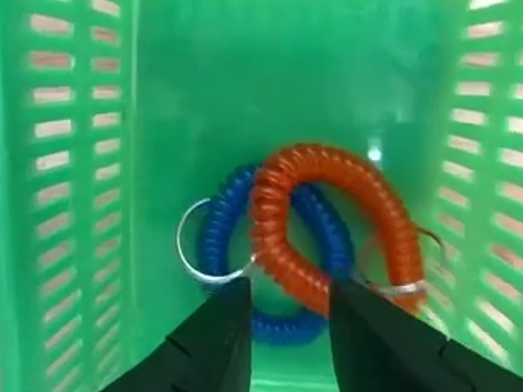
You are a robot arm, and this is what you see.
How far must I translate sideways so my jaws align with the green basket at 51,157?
Close to 5.4 centimetres left.
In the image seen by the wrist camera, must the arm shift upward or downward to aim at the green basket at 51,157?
Direction: up.
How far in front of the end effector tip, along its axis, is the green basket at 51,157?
Roughly 1.1 centimetres.
